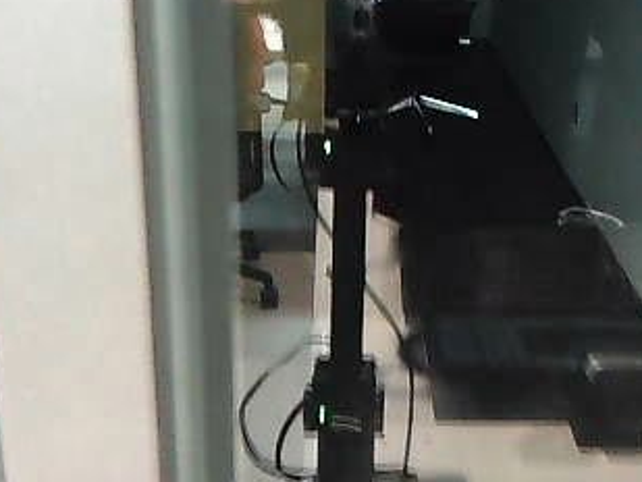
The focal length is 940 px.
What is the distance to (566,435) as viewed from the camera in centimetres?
111.2

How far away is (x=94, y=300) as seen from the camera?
0.220 metres

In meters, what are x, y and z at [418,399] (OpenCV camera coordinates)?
(0.123, 0.200, 1.192)

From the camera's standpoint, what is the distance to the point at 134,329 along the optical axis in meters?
0.224

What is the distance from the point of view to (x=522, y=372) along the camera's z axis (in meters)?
1.190

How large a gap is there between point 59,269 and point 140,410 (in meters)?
0.040

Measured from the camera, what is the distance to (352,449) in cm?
101.7

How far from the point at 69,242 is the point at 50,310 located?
0.67 inches

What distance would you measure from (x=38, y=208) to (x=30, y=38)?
3.6 cm

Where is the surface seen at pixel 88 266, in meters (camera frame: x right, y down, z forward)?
(-0.050, 0.005, 0.217)

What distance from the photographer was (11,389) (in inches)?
8.95

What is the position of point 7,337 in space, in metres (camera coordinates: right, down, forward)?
(-0.068, 0.021, 0.222)

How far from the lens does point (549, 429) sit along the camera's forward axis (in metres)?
1.125

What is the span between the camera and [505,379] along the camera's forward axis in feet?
3.975

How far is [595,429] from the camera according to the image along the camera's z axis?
44.02 inches
